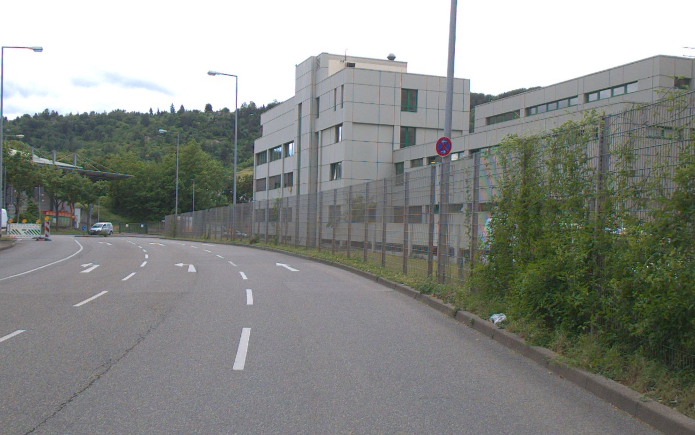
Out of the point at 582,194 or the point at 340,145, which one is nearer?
the point at 582,194

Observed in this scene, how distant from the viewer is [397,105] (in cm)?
7398

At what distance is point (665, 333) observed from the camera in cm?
692

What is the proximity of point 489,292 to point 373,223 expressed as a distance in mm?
10755

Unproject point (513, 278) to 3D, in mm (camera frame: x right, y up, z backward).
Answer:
(2506, -873, -11440)

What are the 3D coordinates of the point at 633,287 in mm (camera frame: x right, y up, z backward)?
(2917, -679, -7770)

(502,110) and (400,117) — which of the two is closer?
(502,110)

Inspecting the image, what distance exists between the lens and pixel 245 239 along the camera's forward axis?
4977cm

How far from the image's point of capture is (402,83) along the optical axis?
2920 inches

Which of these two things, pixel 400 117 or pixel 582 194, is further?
pixel 400 117

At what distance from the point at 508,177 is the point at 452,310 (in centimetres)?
232

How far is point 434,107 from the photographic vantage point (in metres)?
75.4

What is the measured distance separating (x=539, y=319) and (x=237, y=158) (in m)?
45.2

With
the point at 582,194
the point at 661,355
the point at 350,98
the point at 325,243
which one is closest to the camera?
the point at 661,355

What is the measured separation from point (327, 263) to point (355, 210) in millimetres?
2396

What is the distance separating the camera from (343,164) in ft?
238

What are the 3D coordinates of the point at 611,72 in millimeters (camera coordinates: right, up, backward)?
(17938, 9359, -51588)

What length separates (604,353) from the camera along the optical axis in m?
7.71

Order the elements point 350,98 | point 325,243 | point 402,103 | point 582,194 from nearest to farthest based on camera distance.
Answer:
point 582,194
point 325,243
point 350,98
point 402,103

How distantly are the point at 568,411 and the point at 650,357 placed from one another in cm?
131

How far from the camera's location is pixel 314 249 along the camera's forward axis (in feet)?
107

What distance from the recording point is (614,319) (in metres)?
8.16

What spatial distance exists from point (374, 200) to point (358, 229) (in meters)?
2.55
